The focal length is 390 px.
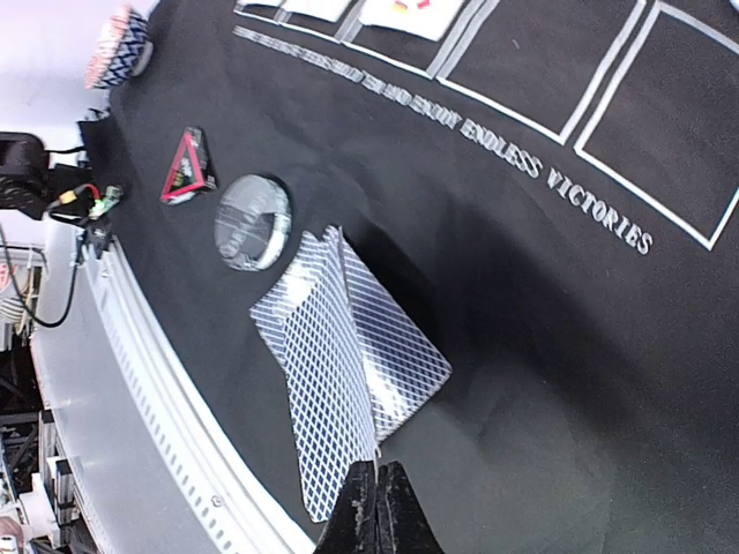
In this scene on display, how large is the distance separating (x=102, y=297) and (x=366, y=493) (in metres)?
0.43

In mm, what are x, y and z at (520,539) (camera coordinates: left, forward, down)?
(-68, 144, 122)

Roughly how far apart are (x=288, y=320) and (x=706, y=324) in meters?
0.19

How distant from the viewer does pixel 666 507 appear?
0.369 feet

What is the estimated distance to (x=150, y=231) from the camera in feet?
1.04

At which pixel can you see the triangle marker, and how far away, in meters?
[185,167], 0.278 meters

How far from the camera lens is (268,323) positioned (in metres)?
0.20

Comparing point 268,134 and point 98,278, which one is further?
point 98,278

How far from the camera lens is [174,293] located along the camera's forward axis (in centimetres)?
28.7

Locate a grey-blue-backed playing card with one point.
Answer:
(327, 392)

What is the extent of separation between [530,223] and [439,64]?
95mm

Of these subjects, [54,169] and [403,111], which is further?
[54,169]

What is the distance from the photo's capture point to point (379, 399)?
16.6cm

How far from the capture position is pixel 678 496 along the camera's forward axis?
111mm

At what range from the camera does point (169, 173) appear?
1.007 ft

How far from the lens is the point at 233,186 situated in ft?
0.80

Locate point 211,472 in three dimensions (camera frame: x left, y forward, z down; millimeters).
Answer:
(121, 256, 150)

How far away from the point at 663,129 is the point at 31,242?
85.8cm

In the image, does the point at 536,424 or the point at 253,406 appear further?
the point at 253,406
